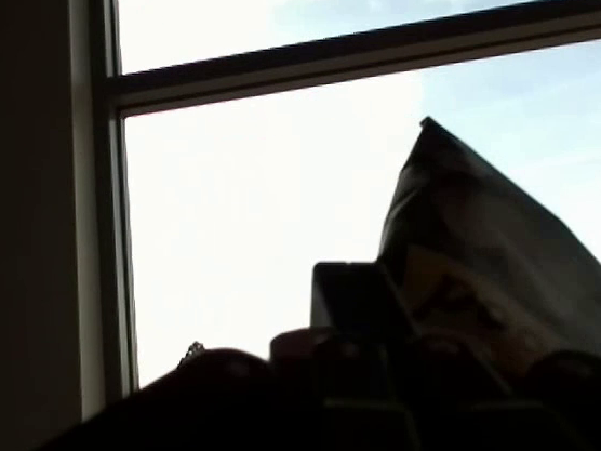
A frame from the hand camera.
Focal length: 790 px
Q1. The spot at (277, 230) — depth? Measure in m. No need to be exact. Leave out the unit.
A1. 1.6

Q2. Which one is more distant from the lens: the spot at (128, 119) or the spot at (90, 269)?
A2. spot at (128, 119)

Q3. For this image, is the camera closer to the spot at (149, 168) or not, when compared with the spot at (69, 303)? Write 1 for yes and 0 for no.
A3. 0

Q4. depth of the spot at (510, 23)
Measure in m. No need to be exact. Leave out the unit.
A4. 1.6

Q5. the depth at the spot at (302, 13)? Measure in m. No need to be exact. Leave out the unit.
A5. 1.7

